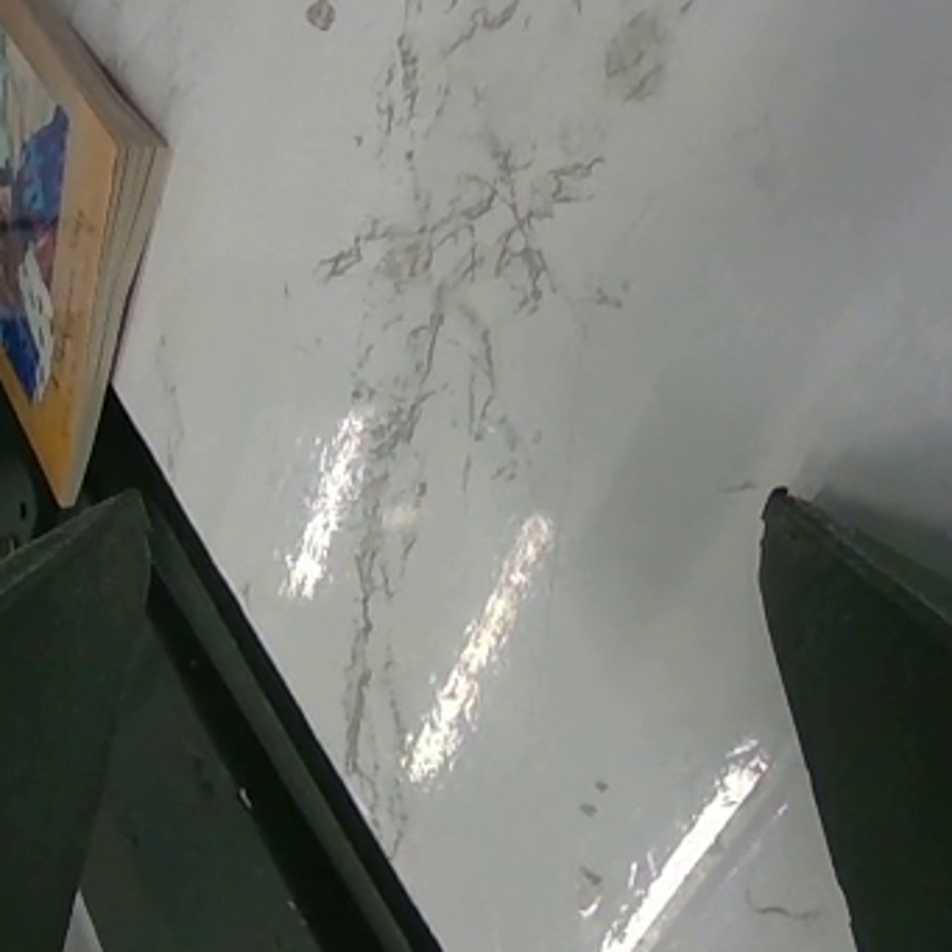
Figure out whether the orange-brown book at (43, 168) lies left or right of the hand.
Left

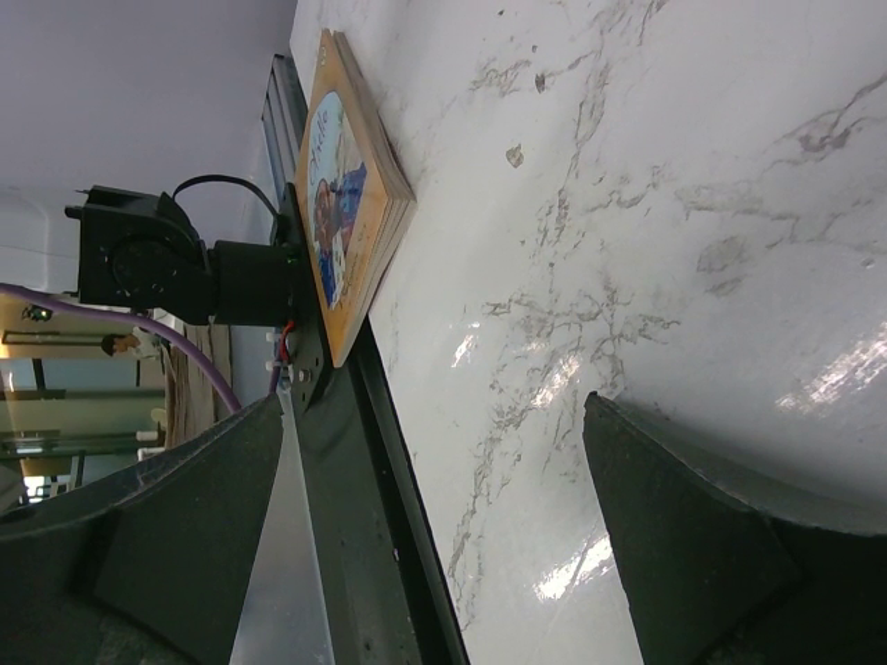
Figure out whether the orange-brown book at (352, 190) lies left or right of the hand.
Left

